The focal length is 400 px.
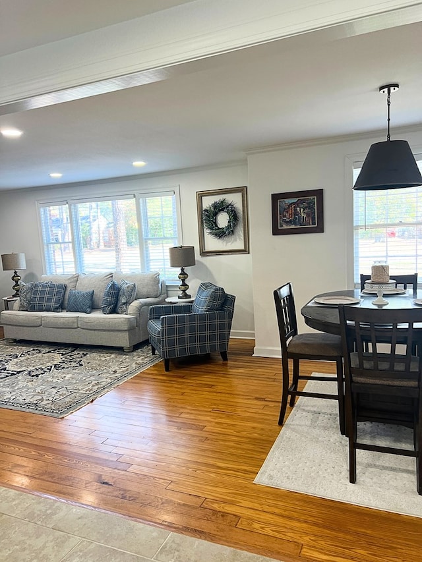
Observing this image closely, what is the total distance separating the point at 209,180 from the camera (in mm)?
5652

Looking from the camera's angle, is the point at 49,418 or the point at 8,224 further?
the point at 8,224

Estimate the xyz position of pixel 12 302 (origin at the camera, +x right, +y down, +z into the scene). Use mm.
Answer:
(-3526, 374, 7102)

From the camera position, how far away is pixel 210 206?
5660mm

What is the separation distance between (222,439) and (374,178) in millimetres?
2073

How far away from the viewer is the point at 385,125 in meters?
3.79

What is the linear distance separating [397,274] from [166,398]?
269cm

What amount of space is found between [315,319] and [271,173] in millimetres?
2390

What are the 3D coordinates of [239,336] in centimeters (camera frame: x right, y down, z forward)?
(40, 79, 574)

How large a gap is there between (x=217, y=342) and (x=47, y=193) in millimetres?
4307

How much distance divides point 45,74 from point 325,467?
2.65 metres

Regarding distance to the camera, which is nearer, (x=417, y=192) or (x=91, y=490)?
(x=91, y=490)

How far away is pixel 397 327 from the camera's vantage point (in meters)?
2.25

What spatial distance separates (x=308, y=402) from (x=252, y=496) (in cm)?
132

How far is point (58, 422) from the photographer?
3238 mm

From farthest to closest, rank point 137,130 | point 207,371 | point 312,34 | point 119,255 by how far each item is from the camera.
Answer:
point 119,255 > point 207,371 > point 137,130 > point 312,34

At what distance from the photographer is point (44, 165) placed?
4961 millimetres

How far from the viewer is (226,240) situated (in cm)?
565

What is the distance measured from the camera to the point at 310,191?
14.3 feet

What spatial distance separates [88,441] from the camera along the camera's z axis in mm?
2906

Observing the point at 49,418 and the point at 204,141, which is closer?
the point at 49,418

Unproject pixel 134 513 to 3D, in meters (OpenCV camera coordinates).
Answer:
(-0.40, 1.22, 2.10)

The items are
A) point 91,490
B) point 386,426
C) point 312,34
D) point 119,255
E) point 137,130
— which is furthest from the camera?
point 119,255
